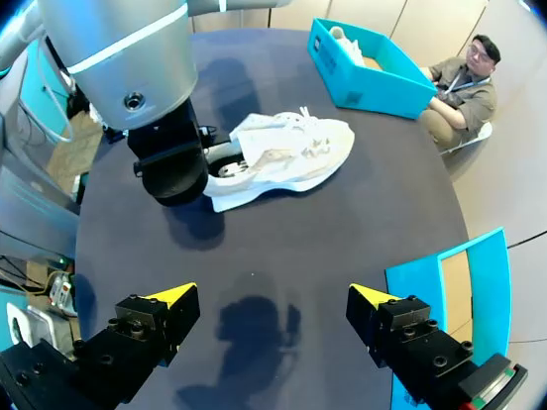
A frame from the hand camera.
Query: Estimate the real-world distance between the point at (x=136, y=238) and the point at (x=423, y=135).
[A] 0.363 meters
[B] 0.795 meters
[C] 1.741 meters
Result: [B]
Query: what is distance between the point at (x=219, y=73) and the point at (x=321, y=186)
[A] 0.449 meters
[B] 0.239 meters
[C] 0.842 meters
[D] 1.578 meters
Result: [A]
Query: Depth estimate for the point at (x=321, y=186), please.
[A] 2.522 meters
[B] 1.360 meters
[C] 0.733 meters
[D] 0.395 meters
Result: [D]
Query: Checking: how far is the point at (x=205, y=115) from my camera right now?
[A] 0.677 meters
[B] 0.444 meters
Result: [B]
